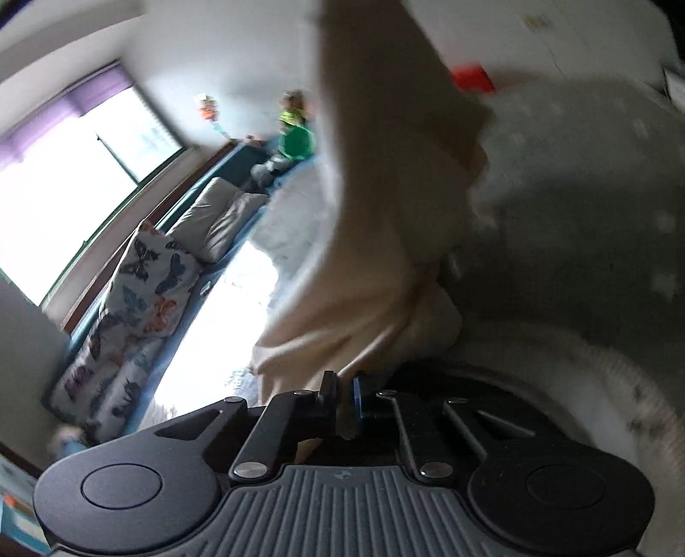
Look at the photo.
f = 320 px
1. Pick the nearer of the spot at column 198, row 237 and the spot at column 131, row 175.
spot at column 198, row 237
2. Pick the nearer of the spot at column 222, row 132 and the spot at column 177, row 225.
spot at column 177, row 225
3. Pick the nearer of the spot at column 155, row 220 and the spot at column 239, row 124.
spot at column 155, row 220
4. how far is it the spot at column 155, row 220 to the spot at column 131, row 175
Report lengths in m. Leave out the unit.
0.80
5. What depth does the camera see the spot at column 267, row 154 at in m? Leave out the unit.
2.27
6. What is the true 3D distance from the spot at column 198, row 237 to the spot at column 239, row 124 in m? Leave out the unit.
1.27
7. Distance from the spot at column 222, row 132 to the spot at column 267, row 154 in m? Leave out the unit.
0.53
